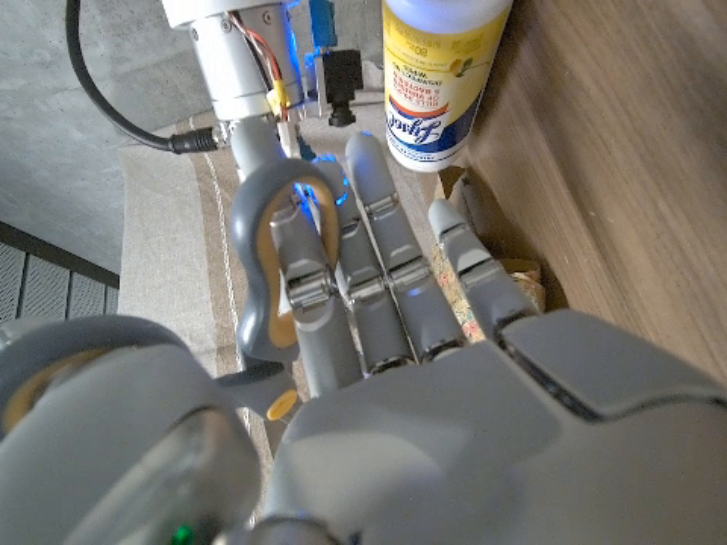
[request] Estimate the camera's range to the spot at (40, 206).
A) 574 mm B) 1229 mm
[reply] B)
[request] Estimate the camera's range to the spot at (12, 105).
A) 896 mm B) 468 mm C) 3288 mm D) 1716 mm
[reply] A)
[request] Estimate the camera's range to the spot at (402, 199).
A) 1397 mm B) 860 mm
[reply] B)
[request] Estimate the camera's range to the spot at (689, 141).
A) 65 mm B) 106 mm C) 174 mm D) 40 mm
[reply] C)
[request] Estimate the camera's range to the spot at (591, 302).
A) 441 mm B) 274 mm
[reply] B)
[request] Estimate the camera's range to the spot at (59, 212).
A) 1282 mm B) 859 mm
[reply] A)
